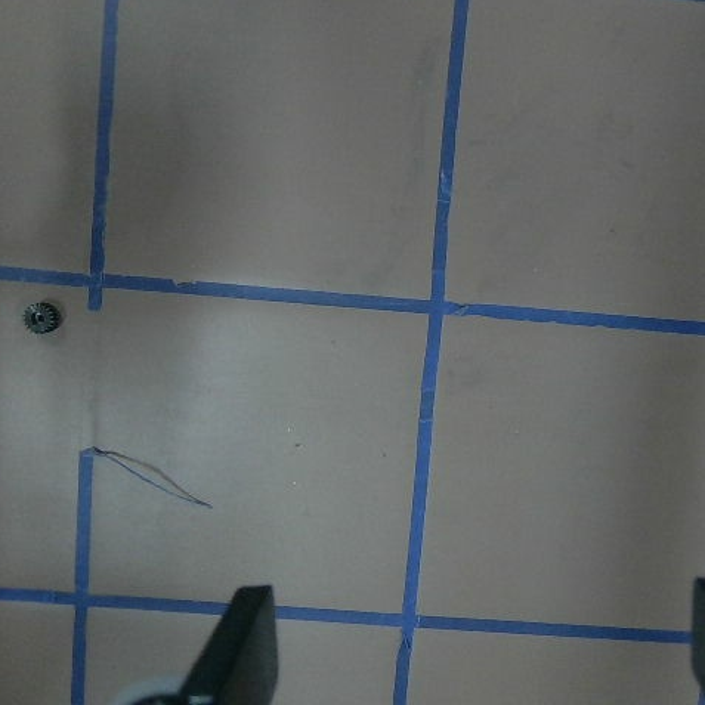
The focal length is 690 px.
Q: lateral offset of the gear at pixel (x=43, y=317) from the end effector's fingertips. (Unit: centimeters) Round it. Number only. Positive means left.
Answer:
29
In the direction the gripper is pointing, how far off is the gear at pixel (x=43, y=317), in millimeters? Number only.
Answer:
339
